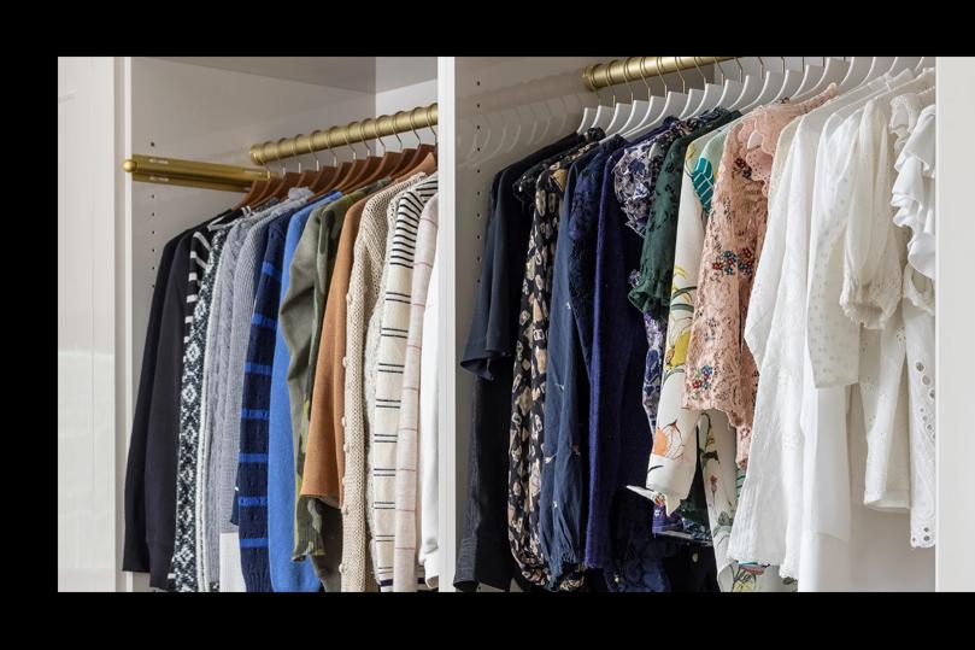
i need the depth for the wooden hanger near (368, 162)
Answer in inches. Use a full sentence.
The wooden hanger near (368, 162) is at a depth of 129.9 in.
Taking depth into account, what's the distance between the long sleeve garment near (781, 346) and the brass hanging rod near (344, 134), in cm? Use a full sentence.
The actual distance between the long sleeve garment near (781, 346) and the brass hanging rod near (344, 134) is close to 126.7 cm.
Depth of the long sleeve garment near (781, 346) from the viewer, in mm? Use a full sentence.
From the lens, the long sleeve garment near (781, 346) is about 2393 mm away.
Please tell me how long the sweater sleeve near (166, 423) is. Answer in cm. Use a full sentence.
The longest visible dimension of the sweater sleeve near (166, 423) is 63.3 cm.
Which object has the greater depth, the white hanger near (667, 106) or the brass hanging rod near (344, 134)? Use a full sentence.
In terms of distance to the camera, between the white hanger near (667, 106) and the brass hanging rod near (344, 134) the larger belongs to the brass hanging rod.
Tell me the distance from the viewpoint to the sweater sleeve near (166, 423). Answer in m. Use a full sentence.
From where the picture was taken, the sweater sleeve near (166, 423) is about 3.279 m away.
